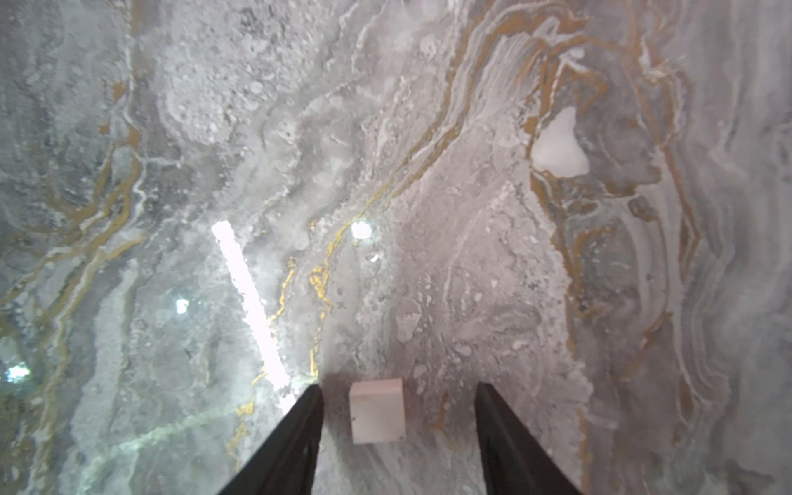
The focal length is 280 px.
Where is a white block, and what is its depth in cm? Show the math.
Location: (375, 397)
Edges: (351, 413), (404, 409)
Span in pixels = √((404 - 351)² + (413 - 409)²) = 53 px
Physical span ≈ 1.8 cm
Depth = focal length × physical span / span in pixels = 280 × 1.8 / 53 = 9.5 cm
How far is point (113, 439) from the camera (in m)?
0.100
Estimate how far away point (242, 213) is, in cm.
9.3
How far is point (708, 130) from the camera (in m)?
0.089
